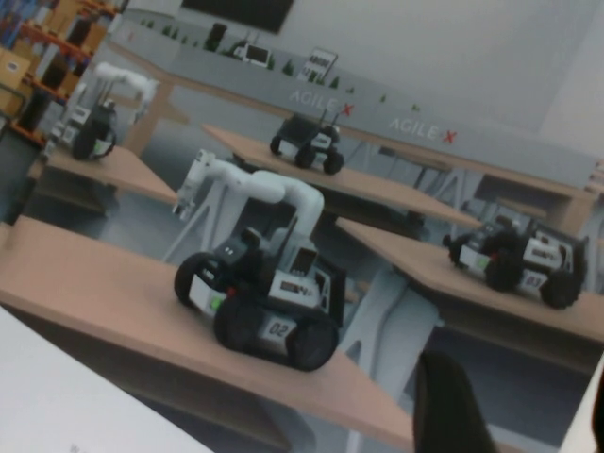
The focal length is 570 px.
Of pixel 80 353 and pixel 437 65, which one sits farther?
pixel 80 353

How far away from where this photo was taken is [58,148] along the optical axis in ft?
0.78

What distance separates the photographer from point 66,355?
0.23 m

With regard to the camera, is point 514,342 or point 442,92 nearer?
point 514,342

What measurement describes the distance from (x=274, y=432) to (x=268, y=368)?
0.02 m

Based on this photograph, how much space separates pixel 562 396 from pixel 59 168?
0.654ft

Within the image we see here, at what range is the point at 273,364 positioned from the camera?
0.19 metres

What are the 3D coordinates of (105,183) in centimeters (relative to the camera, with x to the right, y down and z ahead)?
(-7.6, -2.2, 22.6)

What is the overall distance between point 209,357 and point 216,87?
10.2cm

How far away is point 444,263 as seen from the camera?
17.5cm

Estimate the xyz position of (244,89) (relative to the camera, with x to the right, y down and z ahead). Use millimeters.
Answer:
(-21, -56, 215)

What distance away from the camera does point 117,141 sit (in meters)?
0.23

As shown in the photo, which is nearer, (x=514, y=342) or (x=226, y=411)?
(x=514, y=342)

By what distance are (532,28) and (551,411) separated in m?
0.12

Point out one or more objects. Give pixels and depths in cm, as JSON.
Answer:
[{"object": "page", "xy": [283, 189], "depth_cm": 20.0}]

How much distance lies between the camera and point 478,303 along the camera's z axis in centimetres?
16.9

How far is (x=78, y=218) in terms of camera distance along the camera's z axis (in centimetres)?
22.7

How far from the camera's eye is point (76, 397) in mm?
218
